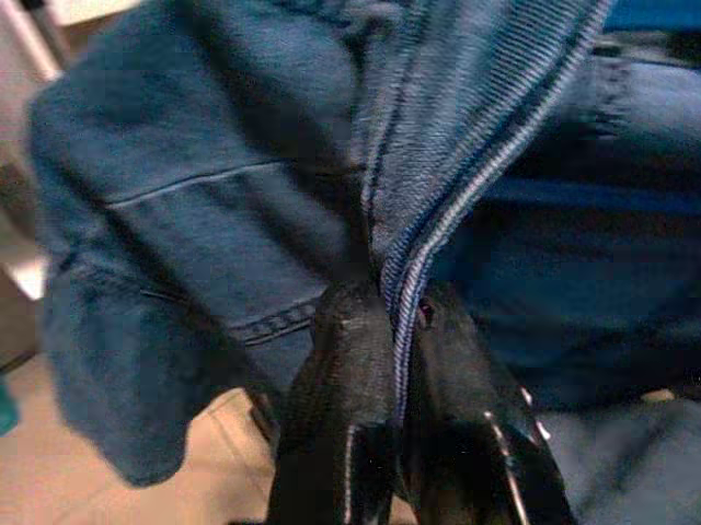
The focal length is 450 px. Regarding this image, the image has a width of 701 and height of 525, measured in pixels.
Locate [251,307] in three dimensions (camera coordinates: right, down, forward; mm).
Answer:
(-35, 15, 150)

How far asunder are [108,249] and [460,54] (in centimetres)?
13.2

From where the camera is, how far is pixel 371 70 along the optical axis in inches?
3.82

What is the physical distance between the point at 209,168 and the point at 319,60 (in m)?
0.047

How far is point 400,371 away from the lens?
71 millimetres

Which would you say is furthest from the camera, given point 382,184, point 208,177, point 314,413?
point 208,177

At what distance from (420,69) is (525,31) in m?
0.019

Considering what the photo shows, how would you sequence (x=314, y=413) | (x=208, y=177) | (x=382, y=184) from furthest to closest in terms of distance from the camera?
(x=208, y=177) → (x=382, y=184) → (x=314, y=413)

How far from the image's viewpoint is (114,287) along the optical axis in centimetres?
16.4

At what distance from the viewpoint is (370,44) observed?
9.8 cm

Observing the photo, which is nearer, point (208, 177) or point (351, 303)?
point (351, 303)

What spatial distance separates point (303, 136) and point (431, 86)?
0.041 metres

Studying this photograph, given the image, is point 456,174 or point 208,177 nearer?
point 456,174

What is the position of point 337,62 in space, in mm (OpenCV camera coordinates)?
(-4, -46, 102)

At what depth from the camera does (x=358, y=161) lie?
0.107 meters

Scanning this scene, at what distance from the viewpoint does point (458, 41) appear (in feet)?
0.258

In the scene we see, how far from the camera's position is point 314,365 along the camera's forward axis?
0.218ft

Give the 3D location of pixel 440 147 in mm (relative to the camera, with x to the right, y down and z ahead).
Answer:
(15, -20, 79)

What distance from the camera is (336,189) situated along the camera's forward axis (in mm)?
117

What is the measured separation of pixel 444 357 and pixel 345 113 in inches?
2.50

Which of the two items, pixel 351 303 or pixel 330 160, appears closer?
pixel 351 303

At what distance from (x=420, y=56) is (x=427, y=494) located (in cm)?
7.6

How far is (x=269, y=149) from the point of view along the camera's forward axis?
0.391 feet
